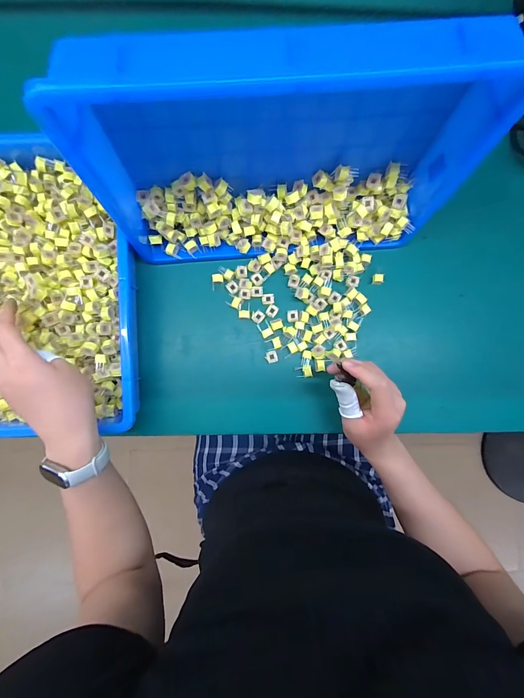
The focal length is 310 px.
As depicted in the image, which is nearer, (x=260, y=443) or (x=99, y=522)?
(x=99, y=522)

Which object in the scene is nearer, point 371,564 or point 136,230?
point 371,564

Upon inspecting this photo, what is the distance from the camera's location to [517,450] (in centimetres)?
112.2

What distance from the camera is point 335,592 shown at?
0.330 m

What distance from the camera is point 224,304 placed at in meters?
0.431

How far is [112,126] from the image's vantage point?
0.292 meters

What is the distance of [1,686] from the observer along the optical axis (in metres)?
0.218

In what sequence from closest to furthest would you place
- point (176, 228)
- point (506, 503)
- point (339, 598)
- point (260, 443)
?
1. point (339, 598)
2. point (176, 228)
3. point (260, 443)
4. point (506, 503)

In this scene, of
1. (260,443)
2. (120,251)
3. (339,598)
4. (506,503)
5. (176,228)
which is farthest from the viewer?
(506,503)

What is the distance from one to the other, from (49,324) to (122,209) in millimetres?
167

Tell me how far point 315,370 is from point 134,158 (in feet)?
1.083

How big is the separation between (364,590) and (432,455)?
1.067 meters

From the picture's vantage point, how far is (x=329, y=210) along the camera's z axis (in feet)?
1.259

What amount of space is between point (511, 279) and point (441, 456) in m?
0.791

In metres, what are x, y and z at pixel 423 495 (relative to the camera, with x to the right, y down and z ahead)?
(0.201, 0.182, 0.385)

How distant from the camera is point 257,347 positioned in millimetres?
432

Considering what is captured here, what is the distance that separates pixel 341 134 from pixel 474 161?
0.137 m

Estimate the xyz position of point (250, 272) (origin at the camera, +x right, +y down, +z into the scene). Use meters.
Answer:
(-0.017, -0.107, 0.433)

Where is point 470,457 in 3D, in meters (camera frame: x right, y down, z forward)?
(0.778, 0.406, 1.150)

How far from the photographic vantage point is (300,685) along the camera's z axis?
292mm

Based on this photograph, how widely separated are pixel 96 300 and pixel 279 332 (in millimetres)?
238

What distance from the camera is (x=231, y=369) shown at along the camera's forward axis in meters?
0.434
